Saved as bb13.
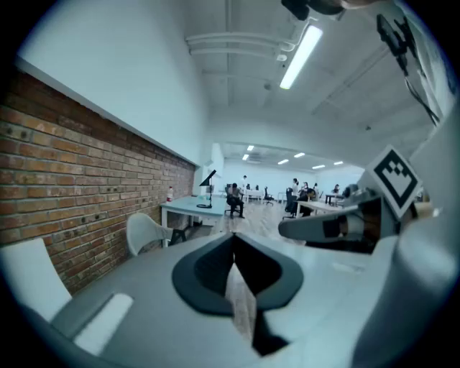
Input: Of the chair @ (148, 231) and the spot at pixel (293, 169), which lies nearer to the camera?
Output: The chair @ (148, 231)
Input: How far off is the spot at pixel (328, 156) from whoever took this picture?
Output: 2.56m
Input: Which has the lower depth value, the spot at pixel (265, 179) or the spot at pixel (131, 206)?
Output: The spot at pixel (131, 206)
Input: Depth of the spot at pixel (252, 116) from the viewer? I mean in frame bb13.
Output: 2.60m
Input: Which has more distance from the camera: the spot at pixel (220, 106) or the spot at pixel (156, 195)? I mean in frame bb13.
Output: The spot at pixel (220, 106)
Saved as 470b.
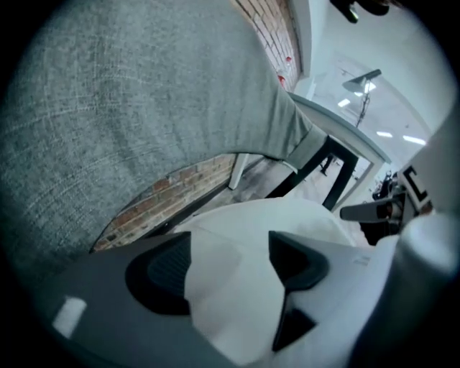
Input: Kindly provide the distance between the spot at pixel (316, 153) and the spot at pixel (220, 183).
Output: 0.63m
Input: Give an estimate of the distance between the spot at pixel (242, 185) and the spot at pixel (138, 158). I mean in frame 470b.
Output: 0.95m
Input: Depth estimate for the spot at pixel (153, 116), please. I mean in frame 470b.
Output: 0.06m
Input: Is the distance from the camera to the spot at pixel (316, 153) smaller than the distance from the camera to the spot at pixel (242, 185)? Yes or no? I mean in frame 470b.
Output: Yes
